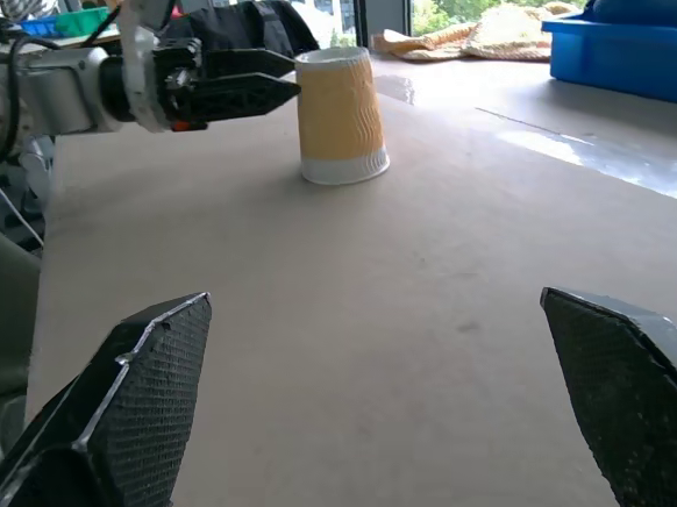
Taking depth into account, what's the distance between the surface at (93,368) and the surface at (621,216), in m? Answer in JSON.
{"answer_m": 0.28}

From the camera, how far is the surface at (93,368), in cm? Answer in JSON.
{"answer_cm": 7}

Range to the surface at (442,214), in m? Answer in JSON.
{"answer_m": 0.29}

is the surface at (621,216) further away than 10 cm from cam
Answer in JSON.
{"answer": true}

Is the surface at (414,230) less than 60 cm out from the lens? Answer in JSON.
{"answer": true}

